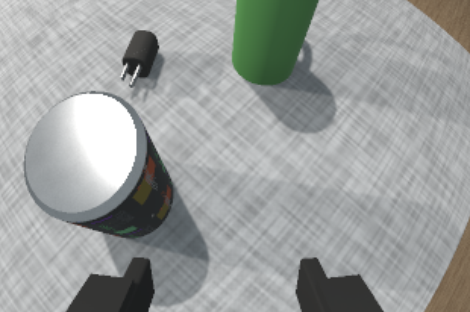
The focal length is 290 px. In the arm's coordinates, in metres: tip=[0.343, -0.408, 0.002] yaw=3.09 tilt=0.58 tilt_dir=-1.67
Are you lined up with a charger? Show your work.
Charger: at (140, 55)
Spot straight below the gripper: (221, 269)
Error right in the picture ≈ -0.077 m
Error up in the picture ≈ 0.182 m
Picture right, in the arm's axes = (cos(yaw), sin(yaw)) = (cos(3.09), sin(3.09)) = (-0.999, 0.052)
Picture up, in the arm's axes = (-sin(yaw), cos(yaw)) = (-0.052, -0.999)
Move = error right × picture right + error up × picture up = -0.077 × (-0.999, 0.052) + 0.182 × (-0.052, -0.999) = (0.067, -0.186) m
Goal = tip + move = (0.343, -0.408) + (0.067, -0.186) = (0.410, -0.594) m
Length of the move = √(0.067² + (-0.186)²) = 0.198 m
Lined up (within 0.02 m)? 0.198 ≥ 0.02, so no
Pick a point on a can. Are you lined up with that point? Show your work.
Can: at (97, 167)
Spot straight below the gripper: (221, 269)
Error right in the picture ≈ -0.063 m
Error up in the picture ≈ 0.050 m
Picture right, in the arm's axes = (cos(yaw), sin(yaw)) = (cos(3.09), sin(3.09)) = (-0.999, 0.052)
Picture up, in the arm's axes = (-sin(yaw), cos(yaw)) = (-0.052, -0.999)
Move = error right × picture right + error up × picture up = -0.063 × (-0.999, 0.052) + 0.050 × (-0.052, -0.999) = (0.060, -0.053) m
Goal = tip + move = (0.343, -0.408) + (0.060, -0.053) = (0.403, -0.461) m
Length of the move = √(0.060² + (-0.053)²) = 0.080 m
Lined up (within 0.02 m)? 0.080 ≥ 0.02, so no
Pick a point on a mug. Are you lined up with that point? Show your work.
Mug: at (273, 12)
Spot straight below the gripper: (221, 269)
Error right in the picture ≈ 0.035 m
Error up in the picture ≈ 0.172 m
Picture right, in the arm's axes = (cos(yaw), sin(yaw)) = (cos(3.09), sin(3.09)) = (-0.999, 0.052)
Picture up, in the arm's axes = (-sin(yaw), cos(yaw)) = (-0.052, -0.999)
Move = error right × picture right + error up × picture up = 0.035 × (-0.999, 0.052) + 0.172 × (-0.052, -0.999) = (-0.044, -0.170) m
Goal = tip + move = (0.343, -0.408) + (-0.044, -0.170) = (0.299, -0.578) m
Length of the move = √((-0.044)² + (-0.170)²) = 0.176 m
Lined up (within 0.02 m)? 0.176 ≥ 0.02, so no
